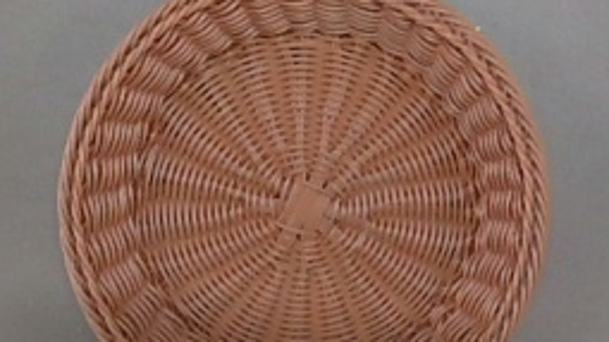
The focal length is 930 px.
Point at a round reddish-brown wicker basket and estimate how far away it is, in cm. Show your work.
Location: (306, 173)
Edge pixels: (60, 203), (548, 203)
Span in pixels = 548 - 60 = 488 px
Physical span ≈ 29.0 cm
Depth = focal length · physical span / span in pixels = 930 · 29.0 / 488 = 55.3 cm
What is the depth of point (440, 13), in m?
0.53
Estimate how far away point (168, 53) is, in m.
0.55
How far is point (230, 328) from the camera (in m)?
0.61
